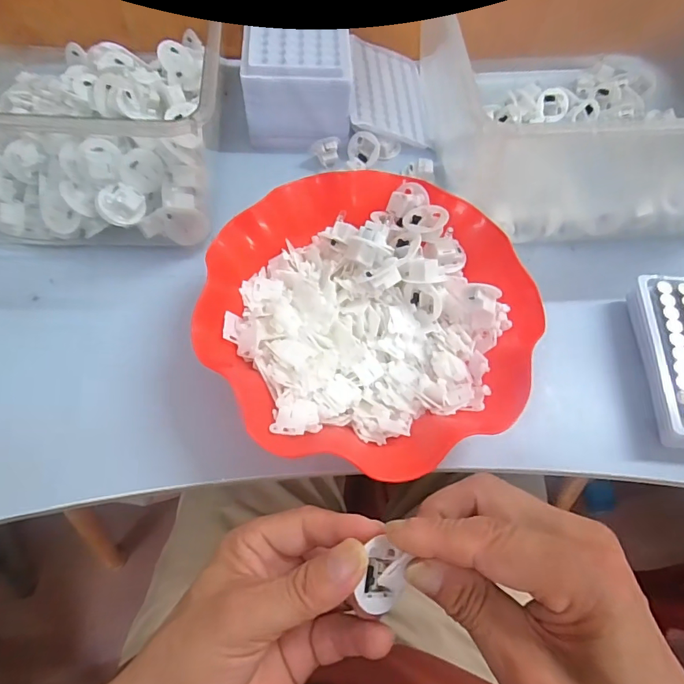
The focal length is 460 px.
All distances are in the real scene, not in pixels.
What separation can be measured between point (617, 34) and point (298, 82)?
0.38 meters

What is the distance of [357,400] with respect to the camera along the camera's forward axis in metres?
0.30

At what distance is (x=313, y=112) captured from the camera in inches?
16.66

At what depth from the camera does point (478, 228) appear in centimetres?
34.0

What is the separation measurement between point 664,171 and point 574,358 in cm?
19.5

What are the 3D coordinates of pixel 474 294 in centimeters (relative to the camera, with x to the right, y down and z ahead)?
(9.1, -3.3, 31.3)

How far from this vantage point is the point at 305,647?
231 millimetres

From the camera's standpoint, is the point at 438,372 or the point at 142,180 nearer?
the point at 438,372

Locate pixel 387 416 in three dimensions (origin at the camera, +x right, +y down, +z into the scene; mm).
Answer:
(29, 49, 296)

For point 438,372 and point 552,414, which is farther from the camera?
point 552,414

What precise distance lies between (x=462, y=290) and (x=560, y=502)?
1.866 feet

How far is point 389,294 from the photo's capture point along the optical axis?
13.24 inches

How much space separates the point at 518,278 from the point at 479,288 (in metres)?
0.03

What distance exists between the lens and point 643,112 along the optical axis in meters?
0.47

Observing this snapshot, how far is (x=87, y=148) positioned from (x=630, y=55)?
55.4 centimetres

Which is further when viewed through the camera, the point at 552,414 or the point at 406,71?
the point at 406,71

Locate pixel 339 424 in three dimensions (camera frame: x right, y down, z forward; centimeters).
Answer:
(-0.2, 5.3, 29.3)

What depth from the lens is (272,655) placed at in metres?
0.23

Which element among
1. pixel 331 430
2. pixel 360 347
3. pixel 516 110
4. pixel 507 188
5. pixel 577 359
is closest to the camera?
pixel 331 430

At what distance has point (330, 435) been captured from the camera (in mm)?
281

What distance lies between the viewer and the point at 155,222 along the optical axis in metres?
0.36

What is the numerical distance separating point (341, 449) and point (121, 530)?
0.78m

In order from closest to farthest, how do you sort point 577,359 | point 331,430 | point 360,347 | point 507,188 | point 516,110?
point 331,430, point 360,347, point 577,359, point 507,188, point 516,110
